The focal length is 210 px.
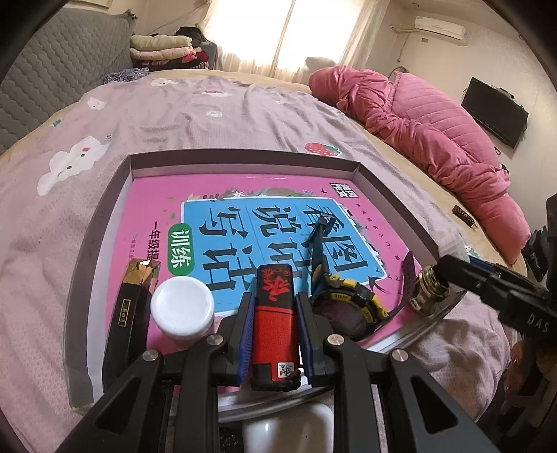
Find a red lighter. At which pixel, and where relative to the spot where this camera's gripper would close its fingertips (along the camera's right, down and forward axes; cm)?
(275,324), offset (0.0, 0.6, -2.7)

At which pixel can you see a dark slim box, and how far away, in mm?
(130, 313), 85 mm

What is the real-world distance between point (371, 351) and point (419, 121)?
37.26 inches

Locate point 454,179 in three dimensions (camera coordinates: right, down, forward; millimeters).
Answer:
(590, -213, 500)

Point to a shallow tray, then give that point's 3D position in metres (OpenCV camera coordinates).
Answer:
(240, 154), at (-0.040, -0.098, 0.220)

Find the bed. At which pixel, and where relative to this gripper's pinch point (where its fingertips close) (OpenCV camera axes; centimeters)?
(194, 111), offset (-16.9, -30.9, 22.8)

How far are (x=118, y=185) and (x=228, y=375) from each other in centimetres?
18.2

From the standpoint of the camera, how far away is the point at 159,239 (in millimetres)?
147

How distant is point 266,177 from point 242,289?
0.15 metres

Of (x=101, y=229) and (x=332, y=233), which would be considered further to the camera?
(x=332, y=233)

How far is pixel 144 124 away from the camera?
0.29 metres

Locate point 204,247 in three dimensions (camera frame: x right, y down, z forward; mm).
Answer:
(-53, 2, 153)

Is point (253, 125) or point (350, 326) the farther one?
point (253, 125)

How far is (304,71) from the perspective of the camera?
2.06m

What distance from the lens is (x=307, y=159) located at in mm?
251

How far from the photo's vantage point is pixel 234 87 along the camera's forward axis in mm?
585

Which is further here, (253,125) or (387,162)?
(387,162)

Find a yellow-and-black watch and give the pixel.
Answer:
(343, 301)

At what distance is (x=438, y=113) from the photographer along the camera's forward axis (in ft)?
1.91

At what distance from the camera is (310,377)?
65 millimetres

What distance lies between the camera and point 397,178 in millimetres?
381

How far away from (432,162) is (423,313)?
0.65m

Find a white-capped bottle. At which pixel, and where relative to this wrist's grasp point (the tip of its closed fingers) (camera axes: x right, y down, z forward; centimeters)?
(181, 308), offset (-3.6, -1.0, -5.6)
